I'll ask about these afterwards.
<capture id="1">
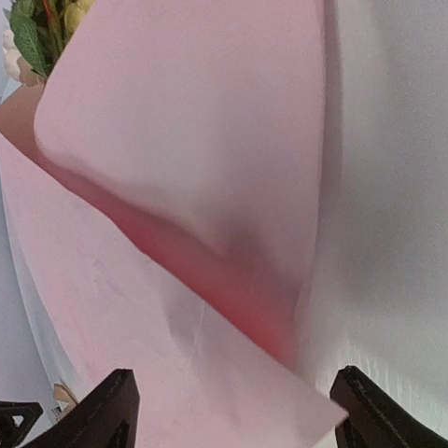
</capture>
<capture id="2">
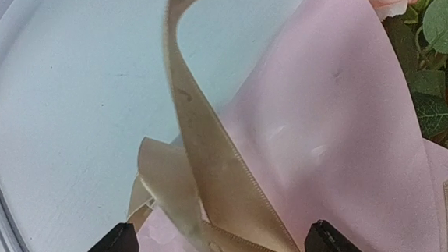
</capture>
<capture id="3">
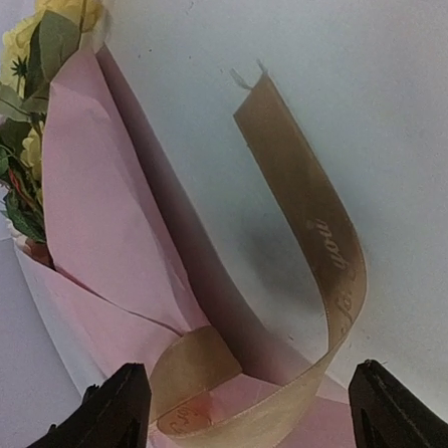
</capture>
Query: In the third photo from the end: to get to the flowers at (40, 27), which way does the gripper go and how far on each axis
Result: 102 mm to the left, 124 mm up, 95 mm forward
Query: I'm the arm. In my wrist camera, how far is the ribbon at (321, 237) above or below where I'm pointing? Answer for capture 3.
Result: 19 mm up
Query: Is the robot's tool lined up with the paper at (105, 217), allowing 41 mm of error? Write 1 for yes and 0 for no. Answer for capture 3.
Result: 0
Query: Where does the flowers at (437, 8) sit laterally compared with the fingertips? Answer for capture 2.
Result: 116 mm to the right
